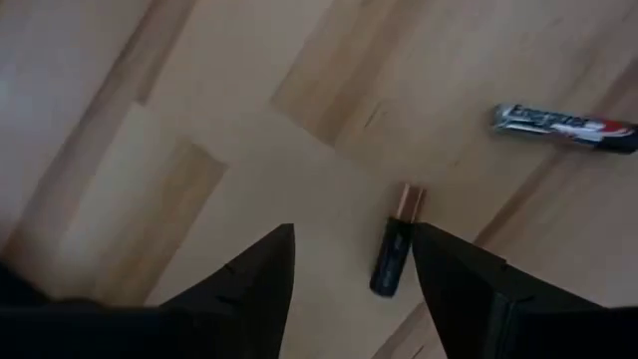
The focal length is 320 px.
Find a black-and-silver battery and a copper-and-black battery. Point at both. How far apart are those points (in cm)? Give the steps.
Black-and-silver battery: at (608, 135), depth ≈ 10.1 cm
Copper-and-black battery: at (397, 234), depth ≈ 12.0 cm
Difference across the image ≈ 7.1 cm
Depth difference = 12.0 - 10.1 = 1.9 cm
Straight-line distance = sqrt(difference across the image^2 + depth difference^2) = sqrt(7.1^2 + 1.9^2) = 7.3 cm
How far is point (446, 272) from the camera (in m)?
0.082
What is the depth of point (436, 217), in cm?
12.0
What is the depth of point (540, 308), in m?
0.055
